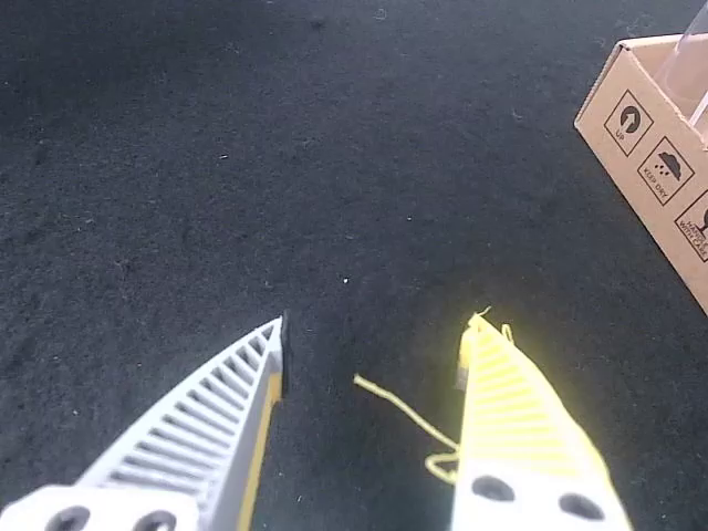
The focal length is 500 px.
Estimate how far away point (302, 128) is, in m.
0.290
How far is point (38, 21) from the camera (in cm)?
34.4
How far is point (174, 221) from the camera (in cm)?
24.5
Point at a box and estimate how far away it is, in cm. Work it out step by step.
Location: (653, 166)
Edge pixels: (618, 44), (672, 264)
Span in the image = sqrt((672 - 618)^2 + (264 - 44)^2) = 227 px
Real span: about 11.0 cm
Depth = focal length * real span / span in the image = 500 * 11.0 / 227 = 24.2 cm
